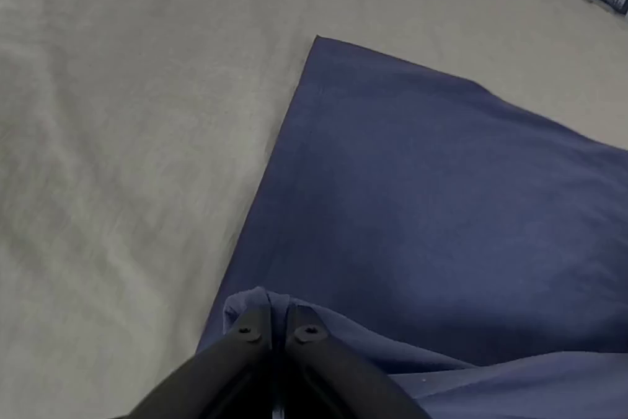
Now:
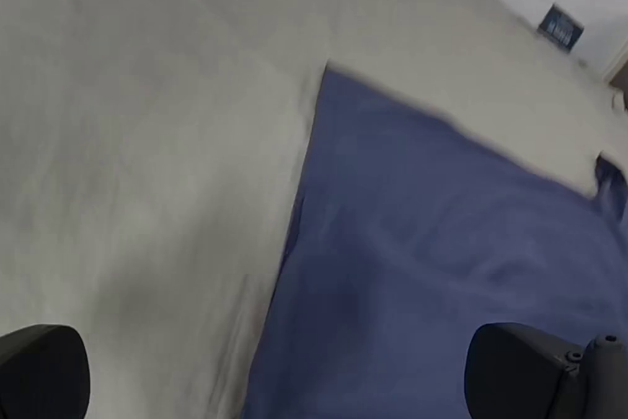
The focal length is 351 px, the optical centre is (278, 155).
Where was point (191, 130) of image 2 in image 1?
[10, 397]
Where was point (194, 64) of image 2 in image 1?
[18, 259]
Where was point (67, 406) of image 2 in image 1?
on the gripper
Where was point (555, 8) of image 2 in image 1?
out of view
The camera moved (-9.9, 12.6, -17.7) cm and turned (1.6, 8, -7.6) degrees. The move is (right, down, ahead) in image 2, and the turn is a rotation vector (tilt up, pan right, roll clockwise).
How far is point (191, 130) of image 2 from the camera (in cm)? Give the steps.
Match in image 1: (10, 397)
Lens distortion: too large to triangulate
Depth ≈ 26.7 cm
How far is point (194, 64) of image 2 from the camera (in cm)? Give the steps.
Match in image 1: (18, 259)
Lens distortion: too large to triangulate
Depth ≈ 31.2 cm
